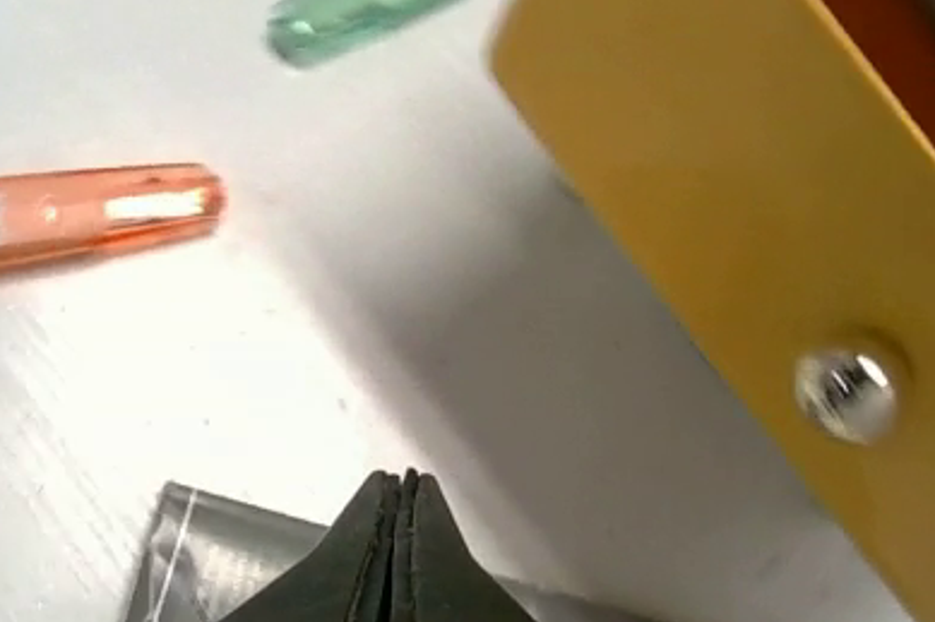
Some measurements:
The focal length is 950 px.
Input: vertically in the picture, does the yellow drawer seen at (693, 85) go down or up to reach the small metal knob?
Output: down
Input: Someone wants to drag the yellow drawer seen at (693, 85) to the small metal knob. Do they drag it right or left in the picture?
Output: right
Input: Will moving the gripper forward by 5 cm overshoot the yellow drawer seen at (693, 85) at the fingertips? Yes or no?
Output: No
